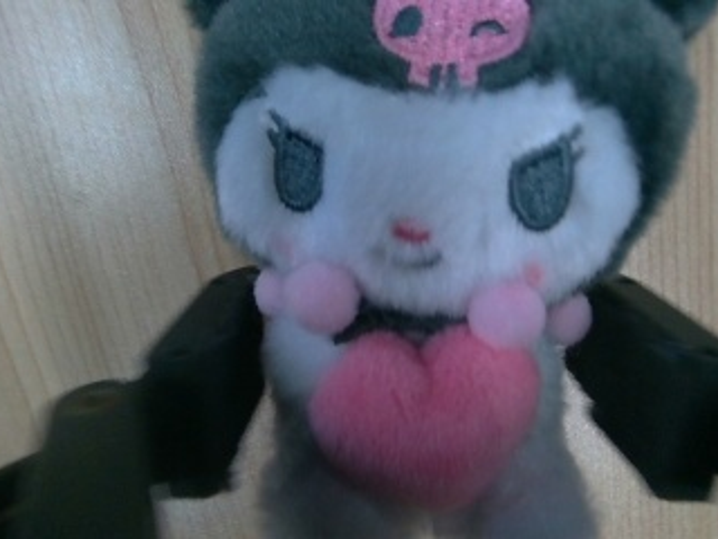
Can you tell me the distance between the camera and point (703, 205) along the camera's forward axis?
0.106 meters

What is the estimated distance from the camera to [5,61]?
10.4 cm

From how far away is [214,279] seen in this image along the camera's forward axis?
9.0cm

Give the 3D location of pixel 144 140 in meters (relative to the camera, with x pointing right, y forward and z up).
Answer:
(-0.046, 0.106, 0.028)

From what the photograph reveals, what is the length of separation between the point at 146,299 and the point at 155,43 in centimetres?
5.5

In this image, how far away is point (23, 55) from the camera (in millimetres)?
103

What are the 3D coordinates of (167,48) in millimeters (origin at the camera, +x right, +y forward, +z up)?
(-40, 103, 46)

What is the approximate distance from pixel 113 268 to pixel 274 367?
65mm

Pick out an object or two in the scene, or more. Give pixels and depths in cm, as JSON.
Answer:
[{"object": "plush toy", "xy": [420, 259], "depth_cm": 5.8}]

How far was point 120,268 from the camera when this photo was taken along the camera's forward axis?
112 mm

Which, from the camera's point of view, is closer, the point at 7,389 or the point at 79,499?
the point at 79,499

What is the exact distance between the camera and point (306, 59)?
5.4cm

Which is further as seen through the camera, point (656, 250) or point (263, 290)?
point (656, 250)

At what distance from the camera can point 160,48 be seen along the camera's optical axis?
10.3cm

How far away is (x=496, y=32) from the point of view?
51mm

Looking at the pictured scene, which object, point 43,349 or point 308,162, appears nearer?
point 308,162

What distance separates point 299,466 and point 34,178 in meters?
0.091

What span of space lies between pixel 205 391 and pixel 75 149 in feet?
0.235
